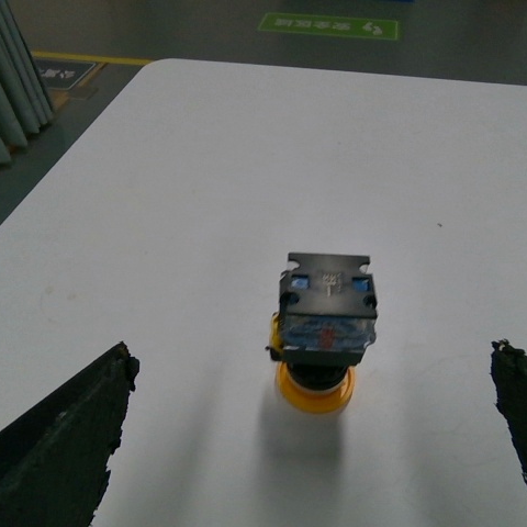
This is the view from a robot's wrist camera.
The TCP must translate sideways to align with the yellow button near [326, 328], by 1.1 cm to the right.
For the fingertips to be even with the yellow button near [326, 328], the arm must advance 4.9 cm.
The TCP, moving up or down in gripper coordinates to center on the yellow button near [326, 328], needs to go 3.1 cm down.
